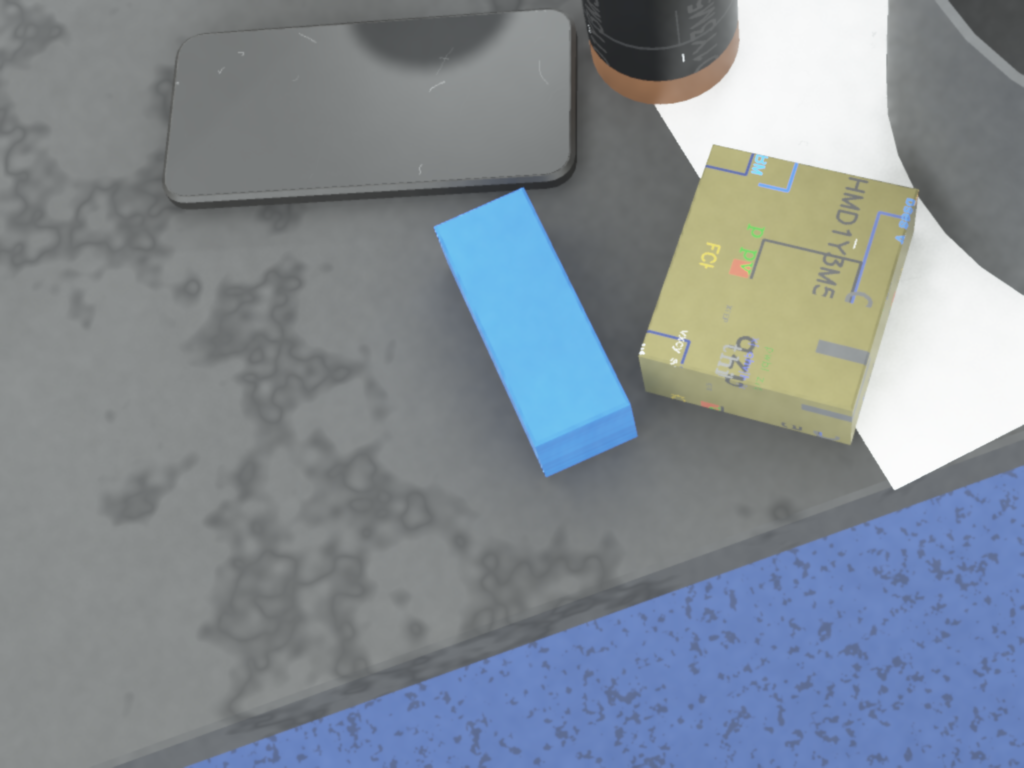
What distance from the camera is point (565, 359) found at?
0.568 metres

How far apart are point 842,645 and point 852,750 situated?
0.264 feet

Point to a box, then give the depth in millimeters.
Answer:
[779, 292], 565 millimeters

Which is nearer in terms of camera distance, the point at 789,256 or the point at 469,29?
the point at 789,256

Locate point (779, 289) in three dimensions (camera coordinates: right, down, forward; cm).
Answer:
(8.4, -3.0, 56.6)

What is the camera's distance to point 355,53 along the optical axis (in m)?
0.652

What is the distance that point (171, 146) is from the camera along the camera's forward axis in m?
0.648

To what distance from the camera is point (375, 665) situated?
567 millimetres

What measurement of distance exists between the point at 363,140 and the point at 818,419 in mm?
193

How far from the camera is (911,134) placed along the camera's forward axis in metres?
0.582

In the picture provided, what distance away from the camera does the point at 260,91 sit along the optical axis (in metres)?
0.652

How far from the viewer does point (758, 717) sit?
4.460ft

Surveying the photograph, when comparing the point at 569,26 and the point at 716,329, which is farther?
the point at 569,26

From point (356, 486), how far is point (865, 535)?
0.879 meters

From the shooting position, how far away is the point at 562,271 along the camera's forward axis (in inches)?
22.87

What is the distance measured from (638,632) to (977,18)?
0.842 metres

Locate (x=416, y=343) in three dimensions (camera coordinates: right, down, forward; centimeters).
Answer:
(-3.2, -1.4, 61.0)

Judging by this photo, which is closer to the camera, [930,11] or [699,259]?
[930,11]
